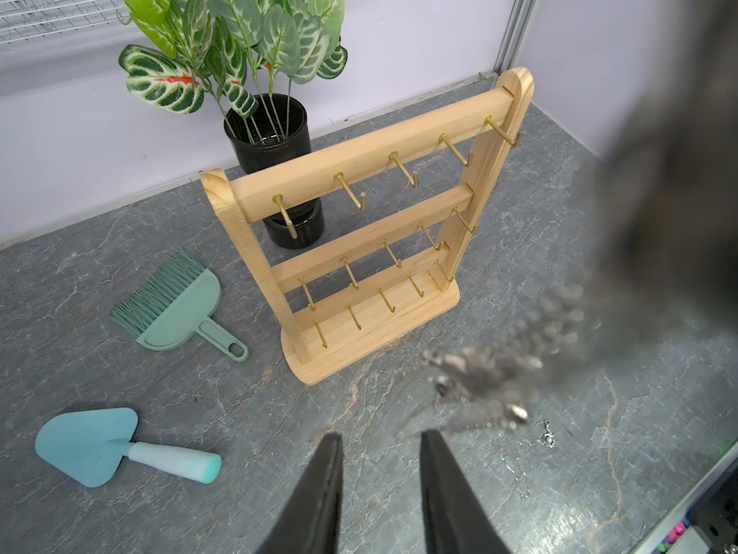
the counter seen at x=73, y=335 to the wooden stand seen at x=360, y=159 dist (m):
0.470
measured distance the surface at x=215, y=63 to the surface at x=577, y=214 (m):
0.558
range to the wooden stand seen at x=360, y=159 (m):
0.197
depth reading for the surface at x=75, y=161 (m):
0.475
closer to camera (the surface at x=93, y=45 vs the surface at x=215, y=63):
surface at x=215, y=63
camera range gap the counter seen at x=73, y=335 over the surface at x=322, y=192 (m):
0.222
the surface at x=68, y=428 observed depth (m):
0.355
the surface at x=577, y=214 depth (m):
0.525
